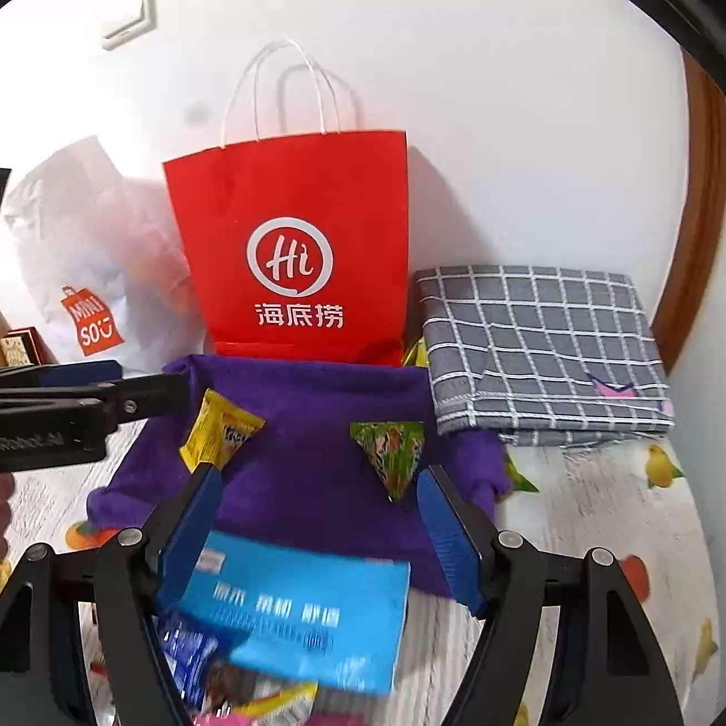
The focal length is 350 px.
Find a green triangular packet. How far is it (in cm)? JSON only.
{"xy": [393, 453], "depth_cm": 26.8}
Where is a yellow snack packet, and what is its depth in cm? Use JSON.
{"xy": [219, 427], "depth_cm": 30.3}
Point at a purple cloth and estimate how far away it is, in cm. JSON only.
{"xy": [311, 492], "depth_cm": 29.6}
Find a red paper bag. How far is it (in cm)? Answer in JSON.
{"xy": [295, 246], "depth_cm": 30.5}
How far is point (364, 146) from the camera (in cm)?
23.5
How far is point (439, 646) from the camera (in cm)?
18.3
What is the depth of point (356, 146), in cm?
23.7
